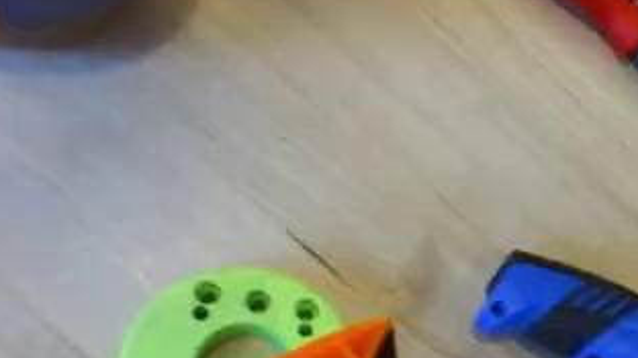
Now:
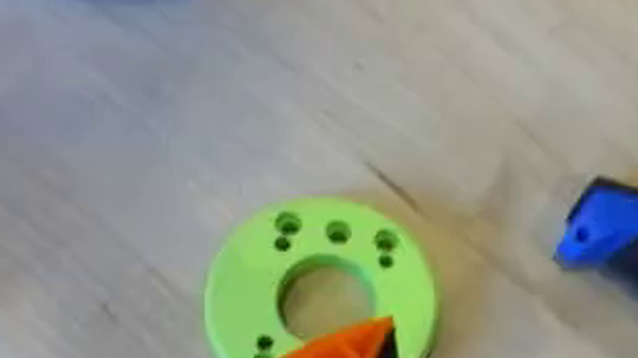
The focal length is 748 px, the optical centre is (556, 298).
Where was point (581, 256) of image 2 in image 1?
[498, 327]
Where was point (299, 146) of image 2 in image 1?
[221, 216]
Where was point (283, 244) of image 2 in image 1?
[201, 313]
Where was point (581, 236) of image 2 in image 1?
[499, 307]
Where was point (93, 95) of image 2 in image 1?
[9, 163]
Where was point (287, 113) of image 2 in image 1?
[210, 184]
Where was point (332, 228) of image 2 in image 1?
[252, 297]
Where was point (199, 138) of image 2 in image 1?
[119, 207]
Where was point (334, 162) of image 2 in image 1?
[256, 232]
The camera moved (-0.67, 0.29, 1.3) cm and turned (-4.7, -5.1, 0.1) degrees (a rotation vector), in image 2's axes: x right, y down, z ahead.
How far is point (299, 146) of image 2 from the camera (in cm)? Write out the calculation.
Same point in image 1: (221, 216)
Lens distortion: small
With the camera's turn undone = (221, 216) rotated by (4.7, 5.1, -0.1) degrees = (294, 158)
Disparity in y = 158 - 146 = 12 px
Pixels from centre = 158 - 298 = -140 px
Depth = (focal length × move down - pixels from centre × move ahead) / disparity = (748 × 0.29 - (-140) × 1.3) / 12 = (216.92 - (-182)) / 12 = 398.92 / 12 = 33.2 cm
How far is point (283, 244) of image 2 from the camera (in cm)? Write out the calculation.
Same point in image 1: (201, 313)
Lens distortion: small
With the camera's turn undone = (201, 313) rotated by (4.7, 5.1, -0.1) degrees = (279, 253)
Disparity in y = 253 - 244 = 9 px, too small to triangulate
Depth by eye ≈ 30.1 cm
